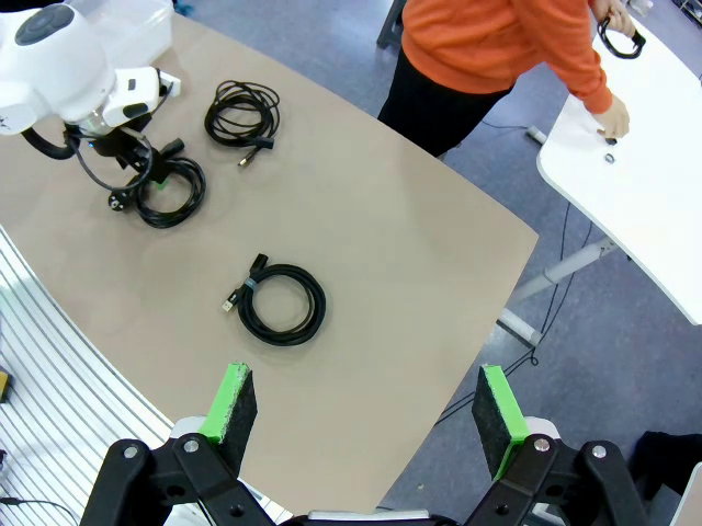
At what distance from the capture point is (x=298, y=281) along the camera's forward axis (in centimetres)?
56.3

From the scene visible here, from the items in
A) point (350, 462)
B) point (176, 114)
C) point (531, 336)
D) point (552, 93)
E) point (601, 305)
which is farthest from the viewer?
point (552, 93)

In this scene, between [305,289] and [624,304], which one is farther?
[624,304]

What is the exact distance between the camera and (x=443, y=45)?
64.8 centimetres

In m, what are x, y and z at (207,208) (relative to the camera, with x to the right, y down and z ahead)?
(-0.229, -0.098, 0.595)

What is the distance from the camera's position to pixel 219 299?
0.556 metres

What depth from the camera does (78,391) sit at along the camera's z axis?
0.606m

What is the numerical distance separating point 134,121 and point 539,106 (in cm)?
218.1

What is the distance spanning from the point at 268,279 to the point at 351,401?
0.212 m

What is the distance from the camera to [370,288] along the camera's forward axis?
58.9 centimetres

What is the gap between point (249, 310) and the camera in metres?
0.541

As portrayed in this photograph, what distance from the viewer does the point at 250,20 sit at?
1942 mm

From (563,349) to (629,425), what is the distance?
1.871ft

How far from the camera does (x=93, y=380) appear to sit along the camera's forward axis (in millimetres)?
617

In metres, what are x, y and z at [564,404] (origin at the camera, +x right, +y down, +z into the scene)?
(0.903, 0.574, 1.468)

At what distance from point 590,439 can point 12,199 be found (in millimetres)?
2118

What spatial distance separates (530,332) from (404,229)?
3.744 feet

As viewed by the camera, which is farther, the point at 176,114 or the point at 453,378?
the point at 176,114

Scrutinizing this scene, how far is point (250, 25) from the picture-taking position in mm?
1927

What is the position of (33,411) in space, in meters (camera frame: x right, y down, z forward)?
(-0.644, 0.284, 0.576)

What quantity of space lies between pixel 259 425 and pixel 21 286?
62.8 cm

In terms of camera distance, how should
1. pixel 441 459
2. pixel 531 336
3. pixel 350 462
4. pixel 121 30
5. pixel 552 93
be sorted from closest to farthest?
1. pixel 350 462
2. pixel 121 30
3. pixel 441 459
4. pixel 531 336
5. pixel 552 93

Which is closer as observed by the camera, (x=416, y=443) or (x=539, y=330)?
(x=416, y=443)
